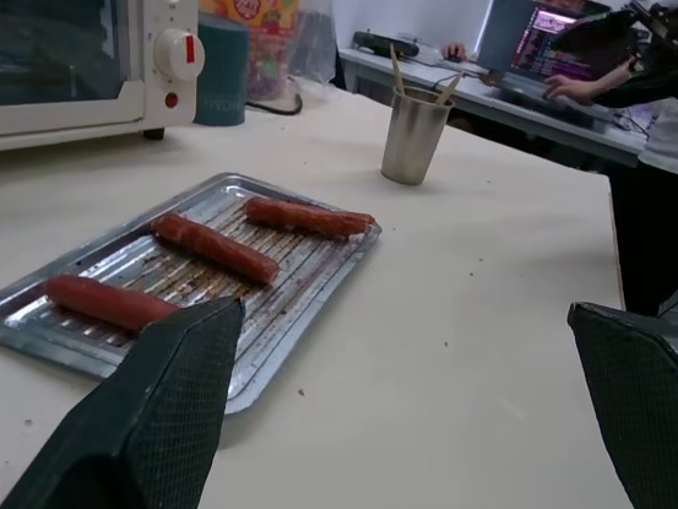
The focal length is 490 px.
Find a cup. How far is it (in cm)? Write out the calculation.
Location: (418, 119)
Edge pixels: (408, 184), (424, 91)
Apparent span = √((424 − 408)² + (184 − 91)²) = 94 px
Real span ≈ 9.8 cm
Depth = focal length × real span / apparent span = 490 × 9.8 / 94 = 51.1 cm
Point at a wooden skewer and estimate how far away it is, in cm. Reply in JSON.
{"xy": [443, 99], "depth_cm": 47.9}
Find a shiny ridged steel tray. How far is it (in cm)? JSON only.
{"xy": [126, 259], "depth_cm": 27.3}
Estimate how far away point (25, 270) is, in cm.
23.9
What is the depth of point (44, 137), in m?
0.315
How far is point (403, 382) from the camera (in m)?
0.247
